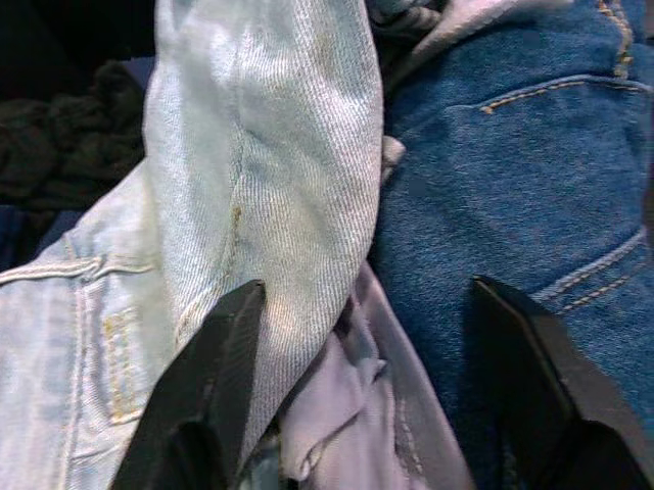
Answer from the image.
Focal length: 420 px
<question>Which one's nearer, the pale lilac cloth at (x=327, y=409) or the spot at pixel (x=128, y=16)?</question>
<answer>Looks like the pale lilac cloth at (x=327, y=409).</answer>
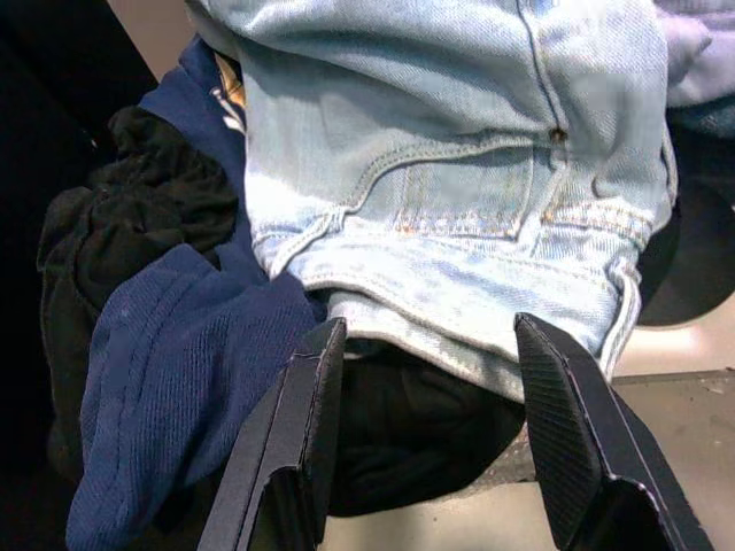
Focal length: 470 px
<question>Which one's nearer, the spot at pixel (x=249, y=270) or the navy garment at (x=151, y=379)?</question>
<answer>Looks like the navy garment at (x=151, y=379).</answer>
